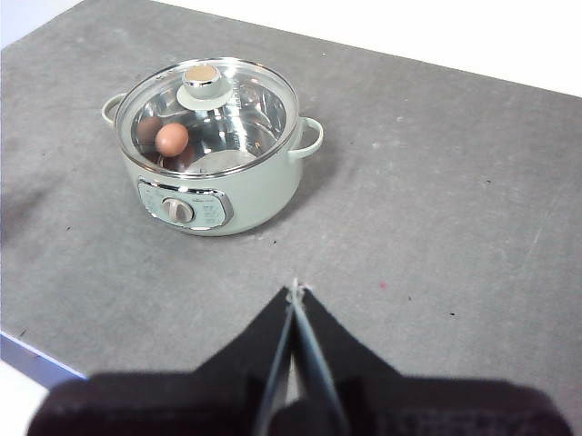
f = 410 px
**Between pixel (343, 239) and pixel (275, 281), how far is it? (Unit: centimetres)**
11.3 cm

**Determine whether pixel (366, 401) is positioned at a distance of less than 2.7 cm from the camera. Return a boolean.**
False

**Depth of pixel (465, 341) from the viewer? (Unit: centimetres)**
48.3 cm

